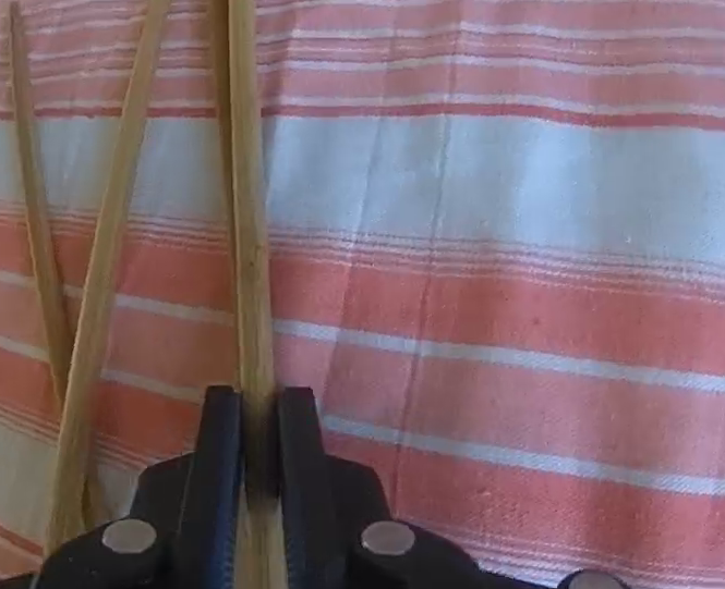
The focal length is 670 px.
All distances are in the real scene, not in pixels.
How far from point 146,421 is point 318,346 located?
4.2 centimetres

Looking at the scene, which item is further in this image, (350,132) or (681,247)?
(350,132)

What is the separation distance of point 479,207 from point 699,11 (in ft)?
0.208

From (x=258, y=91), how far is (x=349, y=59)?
0.022 meters

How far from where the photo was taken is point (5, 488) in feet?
0.471

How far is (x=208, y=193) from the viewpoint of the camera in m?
0.143

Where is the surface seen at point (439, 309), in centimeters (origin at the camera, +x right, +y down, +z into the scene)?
(1.4, 0.3, 12.3)

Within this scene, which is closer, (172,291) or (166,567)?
(166,567)

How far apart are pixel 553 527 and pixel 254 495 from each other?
0.054 m

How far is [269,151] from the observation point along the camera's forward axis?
140mm

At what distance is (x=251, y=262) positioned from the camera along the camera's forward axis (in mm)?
134

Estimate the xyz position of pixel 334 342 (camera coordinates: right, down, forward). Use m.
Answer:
(-0.005, 0.009, 0.128)

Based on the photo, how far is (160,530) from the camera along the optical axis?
0.250 feet

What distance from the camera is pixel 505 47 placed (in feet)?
0.420

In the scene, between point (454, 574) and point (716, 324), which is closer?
point (454, 574)

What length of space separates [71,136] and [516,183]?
0.370ft

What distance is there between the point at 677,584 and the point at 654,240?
2.39 inches

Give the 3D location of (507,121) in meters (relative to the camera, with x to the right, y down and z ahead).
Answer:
(0.029, -0.033, 0.125)

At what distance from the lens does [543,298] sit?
0.384 feet

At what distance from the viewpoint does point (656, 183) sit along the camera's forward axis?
0.374 ft

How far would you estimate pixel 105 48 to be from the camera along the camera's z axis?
162mm

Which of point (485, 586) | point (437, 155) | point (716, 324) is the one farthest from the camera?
point (437, 155)

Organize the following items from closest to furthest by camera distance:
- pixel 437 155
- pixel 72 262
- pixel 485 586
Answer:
pixel 485 586 < pixel 437 155 < pixel 72 262
